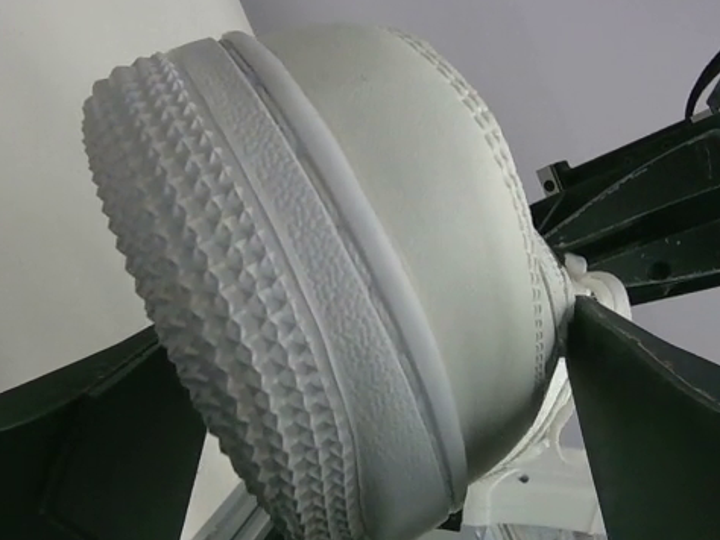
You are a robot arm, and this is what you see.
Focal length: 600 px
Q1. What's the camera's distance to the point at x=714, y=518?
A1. ~3.0 inches.

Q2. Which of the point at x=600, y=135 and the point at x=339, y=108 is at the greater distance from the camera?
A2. The point at x=600, y=135.

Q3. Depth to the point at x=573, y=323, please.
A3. ~5.3 inches.

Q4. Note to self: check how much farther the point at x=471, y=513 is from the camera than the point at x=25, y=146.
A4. ~3.3 inches.

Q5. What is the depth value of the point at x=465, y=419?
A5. ~4.0 inches.

